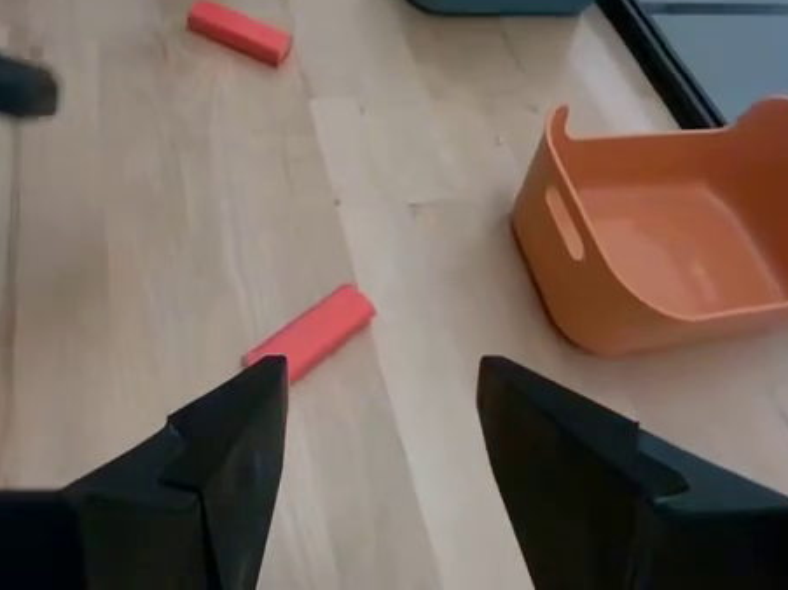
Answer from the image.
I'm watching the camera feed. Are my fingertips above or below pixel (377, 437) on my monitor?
above
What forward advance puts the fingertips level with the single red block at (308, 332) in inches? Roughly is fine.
7 inches
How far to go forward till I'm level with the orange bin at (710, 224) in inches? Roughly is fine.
12 inches
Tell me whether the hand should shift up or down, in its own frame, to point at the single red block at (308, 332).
down
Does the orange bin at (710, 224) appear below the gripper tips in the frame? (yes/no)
no
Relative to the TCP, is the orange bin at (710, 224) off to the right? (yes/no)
yes
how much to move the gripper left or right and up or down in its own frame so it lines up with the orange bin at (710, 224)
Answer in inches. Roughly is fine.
right by 10 inches, then down by 2 inches
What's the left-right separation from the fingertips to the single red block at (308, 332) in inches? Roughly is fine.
left by 1 inch
